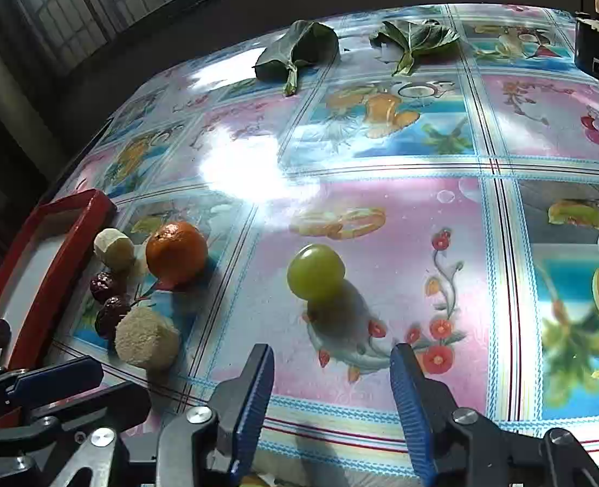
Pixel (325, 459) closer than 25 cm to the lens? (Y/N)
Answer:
Y
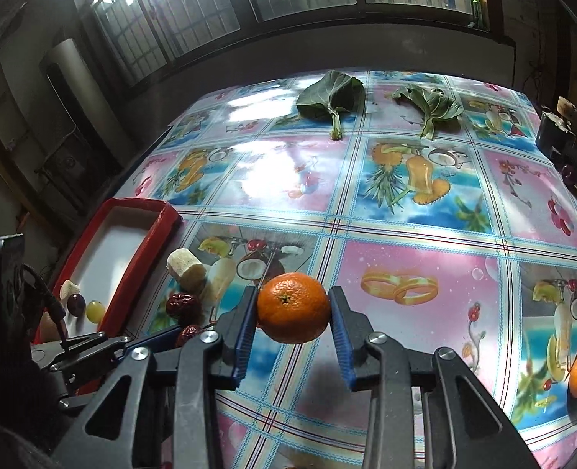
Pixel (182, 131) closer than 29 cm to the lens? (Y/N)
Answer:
N
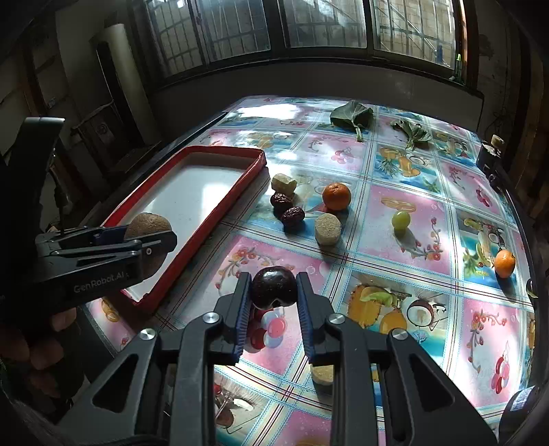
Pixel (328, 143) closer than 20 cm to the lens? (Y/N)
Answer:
N
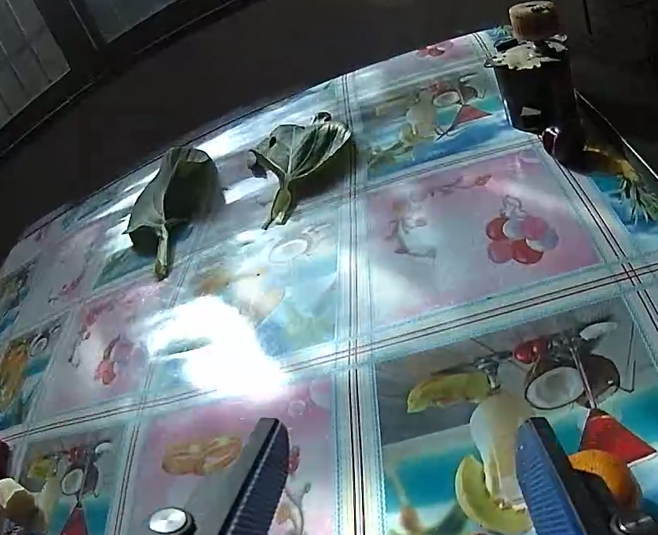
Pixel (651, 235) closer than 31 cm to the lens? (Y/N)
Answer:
Y
